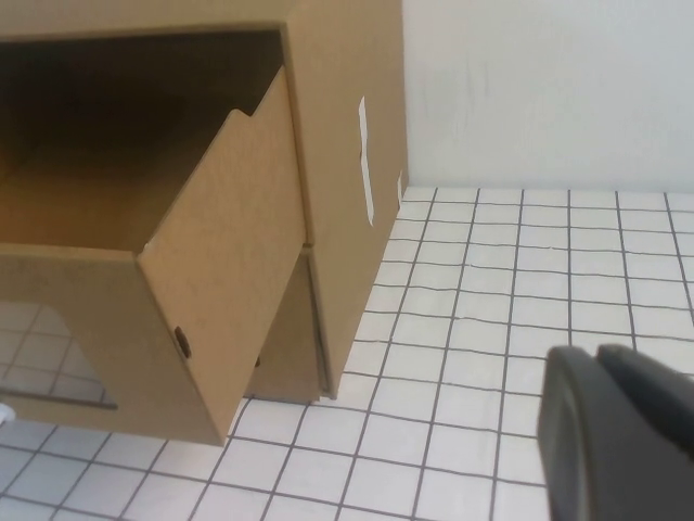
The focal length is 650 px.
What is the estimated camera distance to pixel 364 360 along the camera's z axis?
54.1 centimetres

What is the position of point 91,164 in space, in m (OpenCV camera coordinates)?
(-0.188, -0.079, 0.503)

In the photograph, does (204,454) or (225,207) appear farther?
(204,454)

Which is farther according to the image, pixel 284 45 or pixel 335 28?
pixel 335 28

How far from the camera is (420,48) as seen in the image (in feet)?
2.24

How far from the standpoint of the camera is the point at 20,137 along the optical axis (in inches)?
19.98

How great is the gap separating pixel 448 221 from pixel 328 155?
298 millimetres

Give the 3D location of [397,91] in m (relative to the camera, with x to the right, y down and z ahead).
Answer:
(0.060, -0.178, 0.663)

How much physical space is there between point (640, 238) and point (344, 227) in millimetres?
325

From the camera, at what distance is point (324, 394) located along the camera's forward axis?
51.0 cm

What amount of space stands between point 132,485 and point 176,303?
245mm

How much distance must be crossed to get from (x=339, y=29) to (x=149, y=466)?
13.14 inches

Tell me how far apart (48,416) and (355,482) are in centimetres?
20.1

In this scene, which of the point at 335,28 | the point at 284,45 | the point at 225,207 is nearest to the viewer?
the point at 225,207

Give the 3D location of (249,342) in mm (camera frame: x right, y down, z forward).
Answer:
(-47, 40, 349)

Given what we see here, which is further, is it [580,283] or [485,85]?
[485,85]

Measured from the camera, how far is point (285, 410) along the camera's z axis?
19.90 inches

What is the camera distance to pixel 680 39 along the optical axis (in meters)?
0.62

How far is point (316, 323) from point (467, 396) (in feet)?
0.44

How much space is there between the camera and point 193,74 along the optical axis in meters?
0.52

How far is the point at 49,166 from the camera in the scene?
0.51 m

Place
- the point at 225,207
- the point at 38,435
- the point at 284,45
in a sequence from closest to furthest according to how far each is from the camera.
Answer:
the point at 225,207 → the point at 284,45 → the point at 38,435

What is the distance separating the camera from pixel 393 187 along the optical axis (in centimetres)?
68.3
